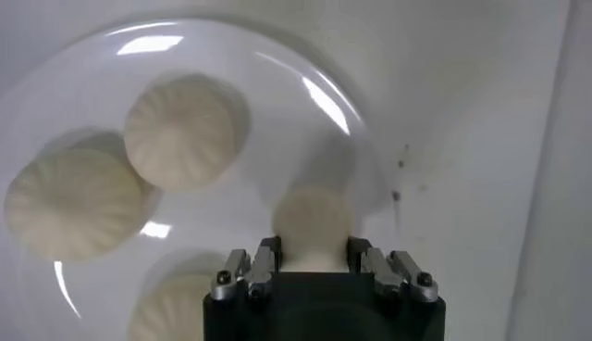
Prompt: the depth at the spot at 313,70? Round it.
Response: Around 25 centimeters.

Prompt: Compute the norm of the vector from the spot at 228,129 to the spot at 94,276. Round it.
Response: Around 15 centimeters.

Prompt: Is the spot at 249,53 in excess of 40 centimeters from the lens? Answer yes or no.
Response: No.

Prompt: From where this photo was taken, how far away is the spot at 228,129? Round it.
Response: Around 24 centimeters.

